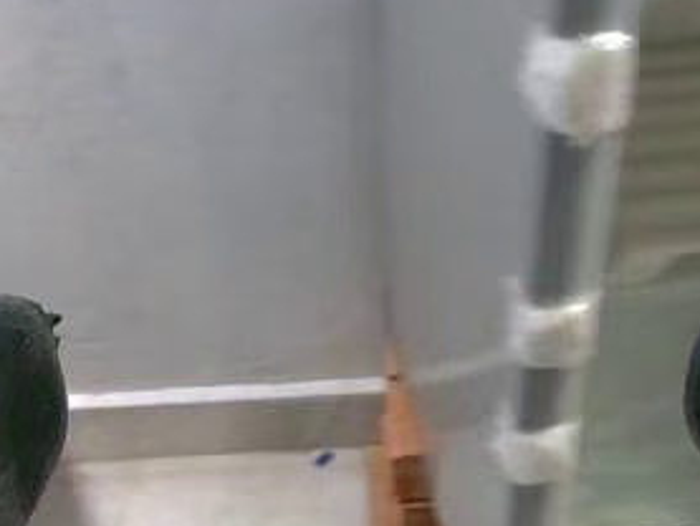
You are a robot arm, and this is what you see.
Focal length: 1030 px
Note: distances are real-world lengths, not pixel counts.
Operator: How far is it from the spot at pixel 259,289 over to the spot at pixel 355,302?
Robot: 0.096 metres
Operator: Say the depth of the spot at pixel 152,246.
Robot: 0.960 metres
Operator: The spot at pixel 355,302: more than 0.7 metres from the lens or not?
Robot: Yes
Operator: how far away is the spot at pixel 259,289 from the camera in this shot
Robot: 0.994 metres
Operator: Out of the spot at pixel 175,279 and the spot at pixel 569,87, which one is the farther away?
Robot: The spot at pixel 175,279
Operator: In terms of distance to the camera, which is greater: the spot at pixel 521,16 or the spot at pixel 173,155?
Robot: The spot at pixel 173,155
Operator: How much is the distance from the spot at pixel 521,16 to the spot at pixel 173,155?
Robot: 0.538 metres
